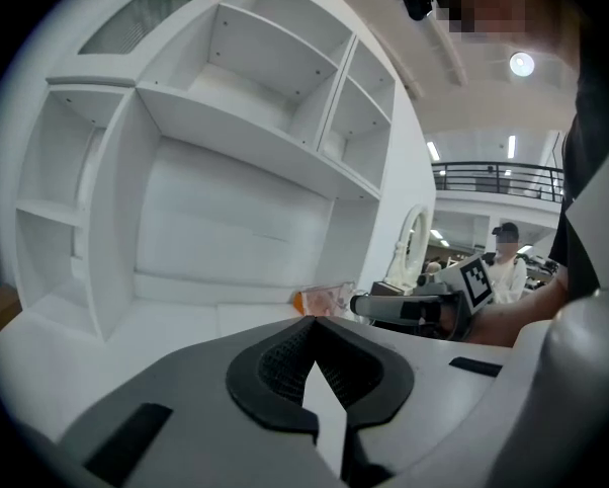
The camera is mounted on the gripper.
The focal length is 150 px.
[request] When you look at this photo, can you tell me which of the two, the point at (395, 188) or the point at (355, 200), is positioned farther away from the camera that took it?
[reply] It's the point at (395, 188).
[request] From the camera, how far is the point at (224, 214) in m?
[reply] The point at (224, 214) sits about 0.467 m away.
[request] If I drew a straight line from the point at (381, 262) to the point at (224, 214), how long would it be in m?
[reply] Around 1.021 m, point to point.
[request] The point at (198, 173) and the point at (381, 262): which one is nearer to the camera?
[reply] The point at (198, 173) is nearer the lens.
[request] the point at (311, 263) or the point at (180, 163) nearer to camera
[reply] I'd say the point at (180, 163).
